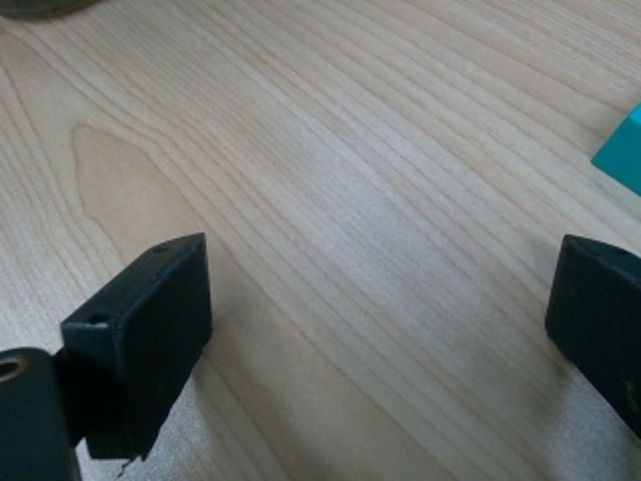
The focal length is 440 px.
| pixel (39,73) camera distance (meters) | 0.14 |
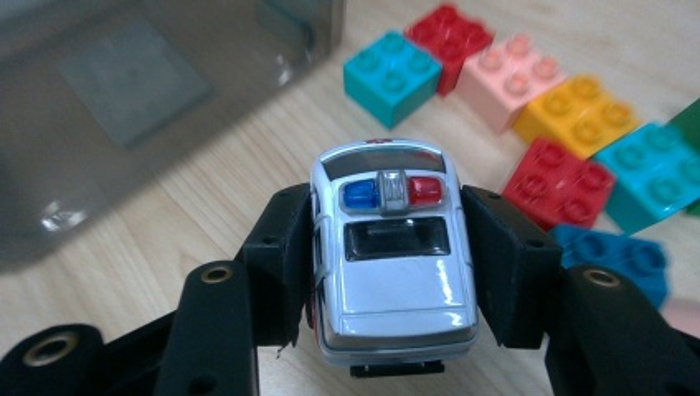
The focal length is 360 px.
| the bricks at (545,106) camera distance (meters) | 0.14 |
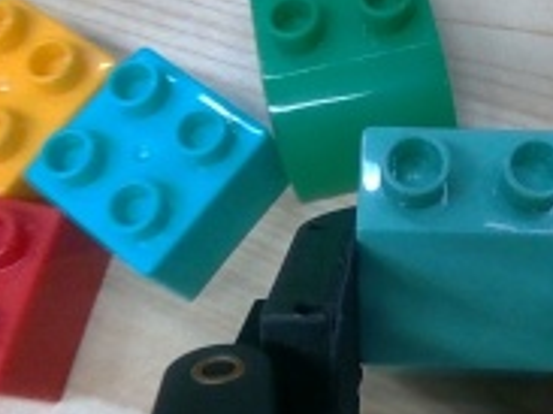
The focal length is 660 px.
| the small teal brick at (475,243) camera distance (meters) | 0.08 |
